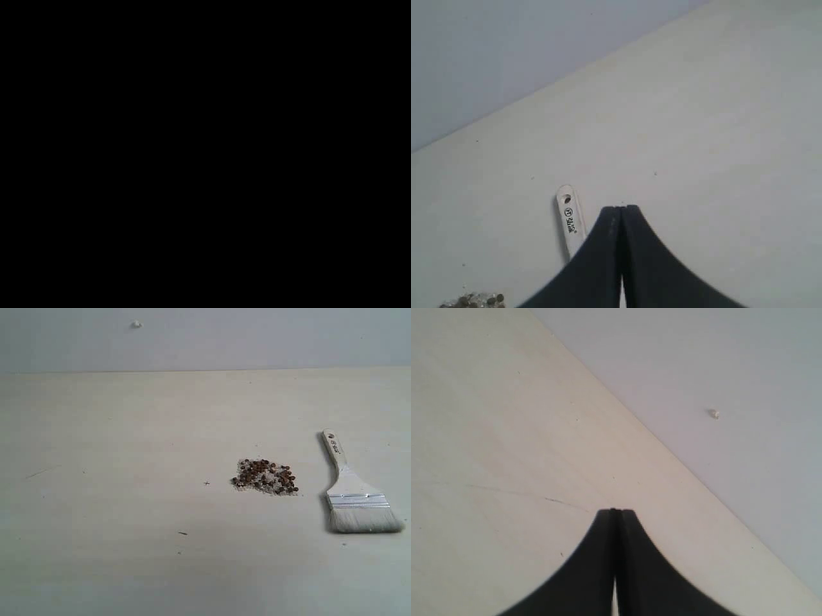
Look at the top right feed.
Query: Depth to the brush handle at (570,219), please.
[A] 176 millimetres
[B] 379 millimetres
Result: [B] 379 millimetres
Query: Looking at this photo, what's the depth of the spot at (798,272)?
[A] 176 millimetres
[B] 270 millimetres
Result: [B] 270 millimetres
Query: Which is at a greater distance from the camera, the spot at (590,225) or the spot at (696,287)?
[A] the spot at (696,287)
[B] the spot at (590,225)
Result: [B] the spot at (590,225)
